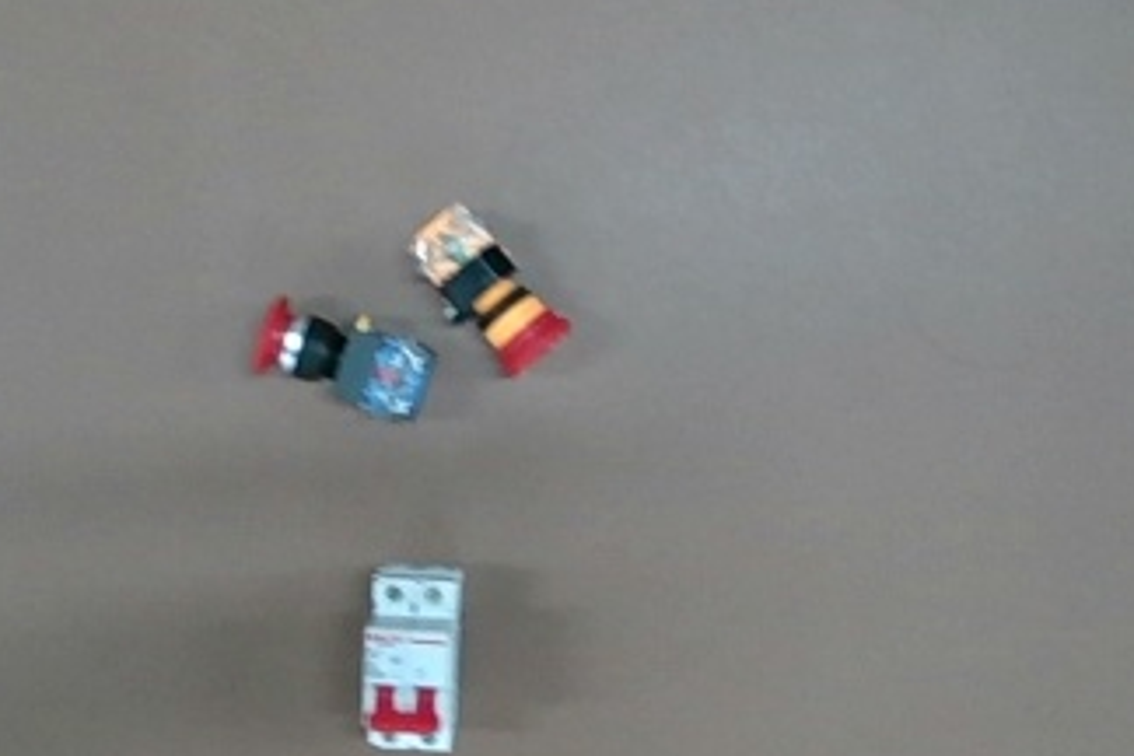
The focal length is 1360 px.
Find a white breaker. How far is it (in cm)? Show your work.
Pixel: (407, 663)
Endpoints: (408, 749), (414, 567)
Apparent span = √((414 - 408)² + (749 - 567)²) = 182 px
Physical span ≈ 7.7 cm
Distance = focal length · physical span / apparent span = 1360 · 7.7 / 182 = 57.5 cm
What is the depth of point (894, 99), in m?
0.617
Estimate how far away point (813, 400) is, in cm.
62.6
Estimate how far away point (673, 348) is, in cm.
62.8
